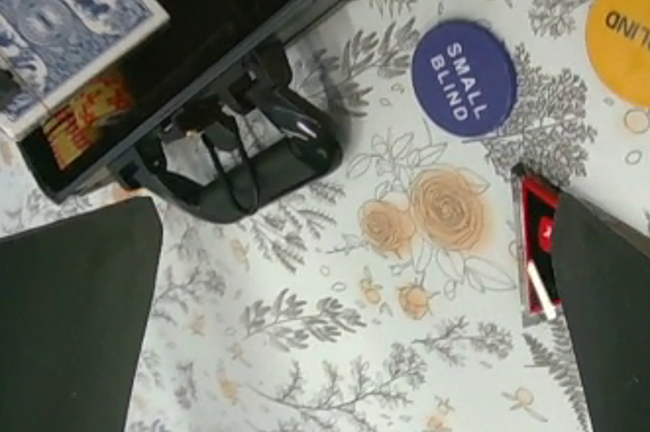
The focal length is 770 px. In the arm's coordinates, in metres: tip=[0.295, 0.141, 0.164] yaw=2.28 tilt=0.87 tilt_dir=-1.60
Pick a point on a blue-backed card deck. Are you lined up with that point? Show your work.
Blue-backed card deck: at (55, 16)
Spot straight below the gripper: (646, 63)
Error right in the image ≈ -0.240 m
Error up in the image ≈ -0.002 m
Image right, in the arm's axes = (cos(yaw), sin(yaw)) = (cos(2.28), sin(2.28)) = (-0.651, 0.759)
Image up, in the arm's axes = (-sin(yaw), cos(yaw)) = (-0.759, -0.651)
Move = error right × image right + error up × image up = -0.240 × (-0.651, 0.759) + (-0.002) × (-0.759, -0.651) = (0.158, -0.181) m
New position = tip + move = (0.295, 0.141) + (0.158, -0.181) = (0.453, -0.040) m
Distance to move = √(0.158² + (-0.181)²) = 0.240 m
Lined up (within 0.02 m)? 0.240 ≥ 0.02, so no
